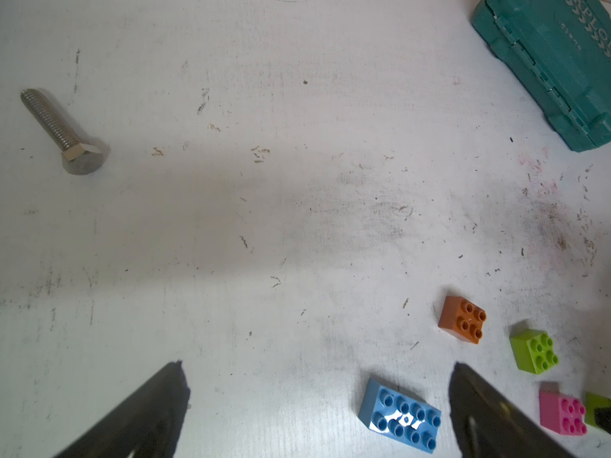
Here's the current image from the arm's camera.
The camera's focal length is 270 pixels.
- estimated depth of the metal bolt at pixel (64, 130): 199 mm
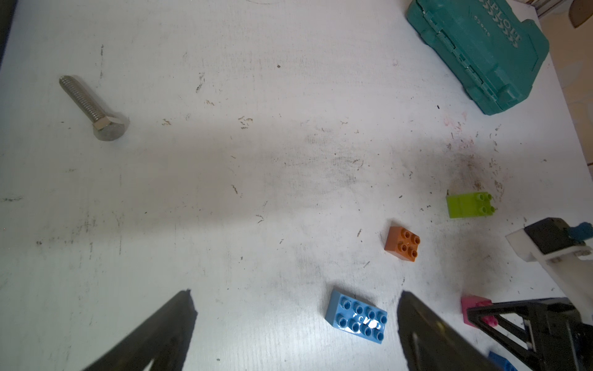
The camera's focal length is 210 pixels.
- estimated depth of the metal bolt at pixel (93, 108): 193 mm
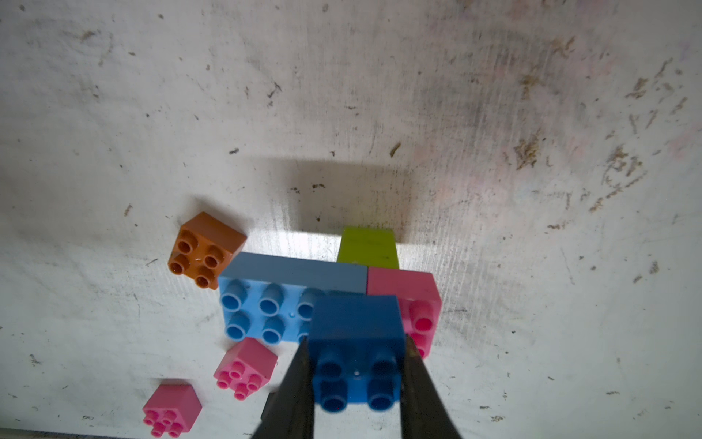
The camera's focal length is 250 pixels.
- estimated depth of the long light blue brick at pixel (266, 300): 103 mm
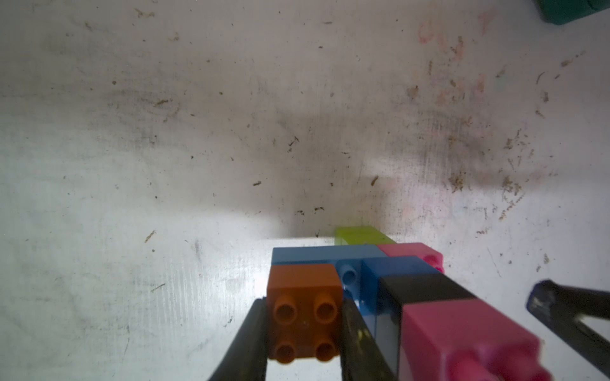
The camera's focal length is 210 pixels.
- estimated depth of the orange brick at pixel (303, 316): 86 mm
